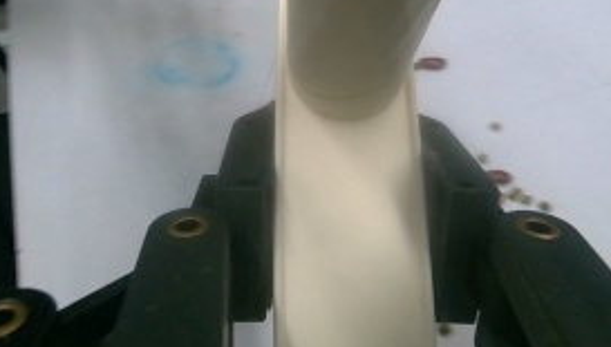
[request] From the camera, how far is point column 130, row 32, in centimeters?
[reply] 30.3 cm
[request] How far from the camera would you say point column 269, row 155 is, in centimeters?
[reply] 9.1 cm
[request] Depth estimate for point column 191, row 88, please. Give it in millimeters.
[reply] 279 mm
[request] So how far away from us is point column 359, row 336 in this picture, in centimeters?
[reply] 7.8 cm
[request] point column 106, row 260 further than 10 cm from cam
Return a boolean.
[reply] true
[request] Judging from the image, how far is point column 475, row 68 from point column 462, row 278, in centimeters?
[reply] 25.1 cm
